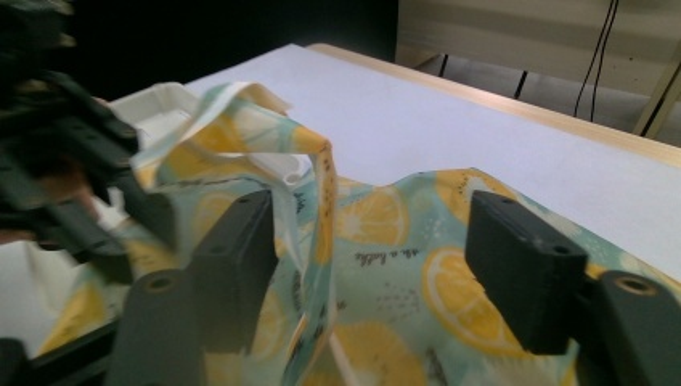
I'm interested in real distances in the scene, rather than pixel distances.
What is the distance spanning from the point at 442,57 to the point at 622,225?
2.045 meters

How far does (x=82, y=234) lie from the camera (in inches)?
5.73

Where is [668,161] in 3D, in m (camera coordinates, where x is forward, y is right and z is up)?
(0.326, 0.311, 0.030)

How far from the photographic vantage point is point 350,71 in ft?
1.726

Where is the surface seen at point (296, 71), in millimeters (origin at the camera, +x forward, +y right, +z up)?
(550, -67, 193)

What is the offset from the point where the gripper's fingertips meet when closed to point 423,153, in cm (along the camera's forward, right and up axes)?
(24.3, 7.7, 4.9)

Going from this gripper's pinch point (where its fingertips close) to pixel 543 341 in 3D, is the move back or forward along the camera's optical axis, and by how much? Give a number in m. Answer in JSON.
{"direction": "back", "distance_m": 0.043}

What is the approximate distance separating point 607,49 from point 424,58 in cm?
106.2

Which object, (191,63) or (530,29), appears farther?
(530,29)

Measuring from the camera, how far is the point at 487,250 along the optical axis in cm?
8.8

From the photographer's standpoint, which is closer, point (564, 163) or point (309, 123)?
point (564, 163)

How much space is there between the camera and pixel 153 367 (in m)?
0.046

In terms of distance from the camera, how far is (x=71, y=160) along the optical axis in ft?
0.624

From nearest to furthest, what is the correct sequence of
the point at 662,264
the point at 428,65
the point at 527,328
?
the point at 527,328 → the point at 662,264 → the point at 428,65

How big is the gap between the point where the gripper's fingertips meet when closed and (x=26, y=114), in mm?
172

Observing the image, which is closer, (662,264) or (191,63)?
(662,264)

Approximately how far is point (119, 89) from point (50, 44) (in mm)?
654

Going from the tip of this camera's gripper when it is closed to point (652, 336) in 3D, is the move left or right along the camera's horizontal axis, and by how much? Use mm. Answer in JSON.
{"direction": "right", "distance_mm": 36}

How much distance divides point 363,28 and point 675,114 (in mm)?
1113

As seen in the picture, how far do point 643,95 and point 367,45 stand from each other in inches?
39.77

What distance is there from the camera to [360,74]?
0.516m

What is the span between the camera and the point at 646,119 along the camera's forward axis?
117.9 cm

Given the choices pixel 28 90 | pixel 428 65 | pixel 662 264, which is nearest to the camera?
pixel 28 90

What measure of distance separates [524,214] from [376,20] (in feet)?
4.238

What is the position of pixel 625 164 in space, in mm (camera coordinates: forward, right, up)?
(308, 255, 26)

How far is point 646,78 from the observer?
1116mm

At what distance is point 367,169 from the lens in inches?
13.63
